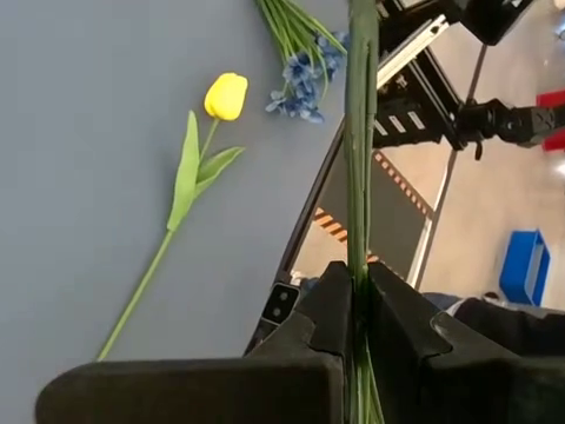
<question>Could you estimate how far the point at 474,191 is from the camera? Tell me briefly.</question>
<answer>Somewhere near 259.7 cm.</answer>
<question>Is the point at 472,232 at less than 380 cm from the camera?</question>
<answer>yes</answer>
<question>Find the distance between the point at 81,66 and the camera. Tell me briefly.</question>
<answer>Somewhere near 32.8 cm.</answer>
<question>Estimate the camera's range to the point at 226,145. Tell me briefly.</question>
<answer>Somewhere near 40.9 cm.</answer>
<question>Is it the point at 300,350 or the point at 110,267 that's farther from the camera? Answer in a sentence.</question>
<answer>The point at 110,267 is further away.</answer>
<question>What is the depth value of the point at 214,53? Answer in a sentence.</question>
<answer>It's 40.0 cm away.</answer>
